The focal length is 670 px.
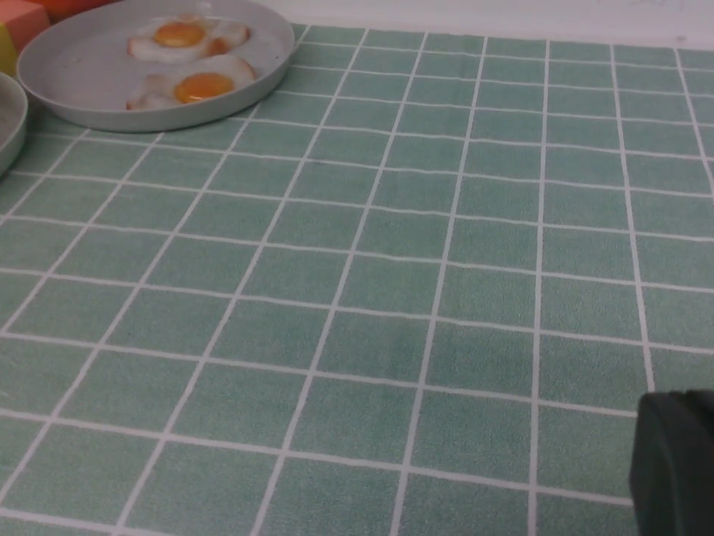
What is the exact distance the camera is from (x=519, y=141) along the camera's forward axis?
1.396ft

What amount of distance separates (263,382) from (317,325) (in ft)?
0.127

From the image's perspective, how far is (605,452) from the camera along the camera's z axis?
256 mm

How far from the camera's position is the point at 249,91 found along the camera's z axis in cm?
45.4

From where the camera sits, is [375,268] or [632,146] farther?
[632,146]

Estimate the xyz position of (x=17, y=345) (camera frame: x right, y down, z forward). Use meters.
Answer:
(-0.152, 0.035, 0.319)

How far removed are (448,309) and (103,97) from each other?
11.89 inches

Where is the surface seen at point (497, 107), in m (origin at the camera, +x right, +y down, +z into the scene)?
(0.096, -0.110, 0.458)

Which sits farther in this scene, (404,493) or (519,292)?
(519,292)

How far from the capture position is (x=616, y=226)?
1.173 feet

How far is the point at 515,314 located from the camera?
31.4 cm

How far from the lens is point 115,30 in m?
0.551

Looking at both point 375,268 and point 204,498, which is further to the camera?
point 375,268

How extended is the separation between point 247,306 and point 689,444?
25.9 cm

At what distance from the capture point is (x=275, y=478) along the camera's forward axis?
0.259 metres

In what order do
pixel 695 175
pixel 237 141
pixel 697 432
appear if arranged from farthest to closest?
pixel 237 141 > pixel 695 175 > pixel 697 432

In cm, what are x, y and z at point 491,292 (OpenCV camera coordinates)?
(6.6, 1.2, 32.6)

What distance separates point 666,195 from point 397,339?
188 millimetres

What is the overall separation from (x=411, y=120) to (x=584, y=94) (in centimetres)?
12.6

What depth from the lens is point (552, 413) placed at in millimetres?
271

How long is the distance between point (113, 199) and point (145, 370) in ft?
0.443

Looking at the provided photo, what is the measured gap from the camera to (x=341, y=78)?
1.639 ft

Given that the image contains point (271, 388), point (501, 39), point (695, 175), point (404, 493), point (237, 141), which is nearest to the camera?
point (404, 493)
